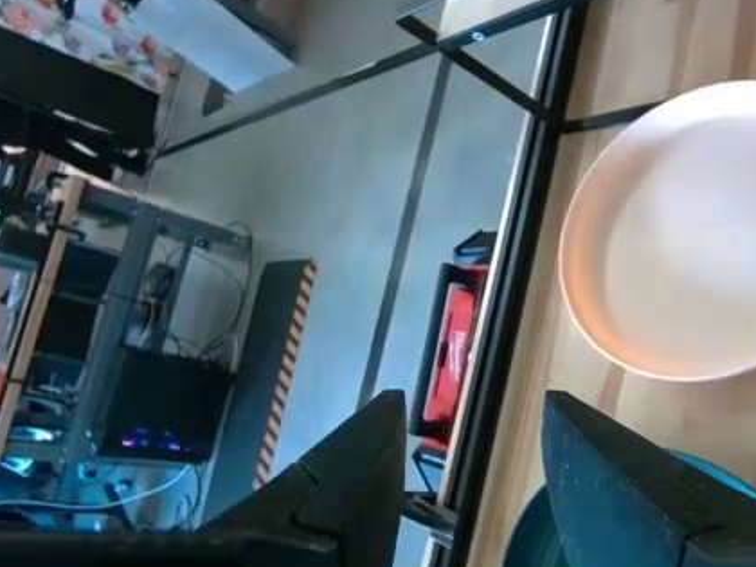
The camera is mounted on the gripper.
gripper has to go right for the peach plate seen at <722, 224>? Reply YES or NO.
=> YES
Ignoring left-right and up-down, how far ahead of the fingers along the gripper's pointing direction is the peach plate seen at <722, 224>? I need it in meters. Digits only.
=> 0.259
